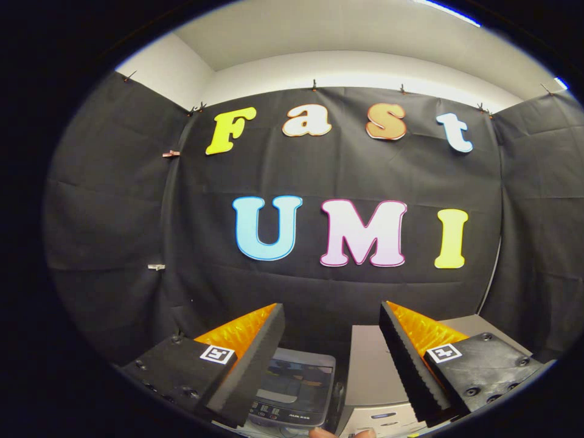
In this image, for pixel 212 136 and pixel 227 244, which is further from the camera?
pixel 212 136

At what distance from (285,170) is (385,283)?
706mm

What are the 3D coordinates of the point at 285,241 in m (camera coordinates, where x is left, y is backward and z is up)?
(0.029, -0.830, -0.105)

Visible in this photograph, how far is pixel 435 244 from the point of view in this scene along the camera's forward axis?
664mm

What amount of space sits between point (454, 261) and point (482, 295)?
0.307 meters

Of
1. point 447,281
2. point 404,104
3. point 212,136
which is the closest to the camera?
point 447,281

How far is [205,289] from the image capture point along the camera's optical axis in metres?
0.901

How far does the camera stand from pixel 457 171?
66.2cm

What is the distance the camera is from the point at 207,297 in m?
0.895

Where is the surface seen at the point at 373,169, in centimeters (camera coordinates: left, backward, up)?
(-33.9, -77.5, 24.8)

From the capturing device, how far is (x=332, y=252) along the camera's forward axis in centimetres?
77.8

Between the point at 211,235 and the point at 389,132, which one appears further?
the point at 211,235

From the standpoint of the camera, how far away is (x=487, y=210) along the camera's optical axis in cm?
59.7

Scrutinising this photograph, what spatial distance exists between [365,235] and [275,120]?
0.794 meters

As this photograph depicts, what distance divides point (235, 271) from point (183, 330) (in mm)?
643

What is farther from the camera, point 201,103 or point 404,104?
point 201,103

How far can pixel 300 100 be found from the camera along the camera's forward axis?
911 mm

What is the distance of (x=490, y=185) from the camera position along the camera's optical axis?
1.963 ft

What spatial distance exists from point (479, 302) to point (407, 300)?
0.436 m

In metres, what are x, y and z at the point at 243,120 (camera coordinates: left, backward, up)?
(0.309, -0.986, 0.636)

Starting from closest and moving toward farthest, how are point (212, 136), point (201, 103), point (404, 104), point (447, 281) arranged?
point (447, 281) < point (404, 104) < point (212, 136) < point (201, 103)

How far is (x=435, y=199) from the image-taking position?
68.6 cm

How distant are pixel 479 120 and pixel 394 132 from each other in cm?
63.6
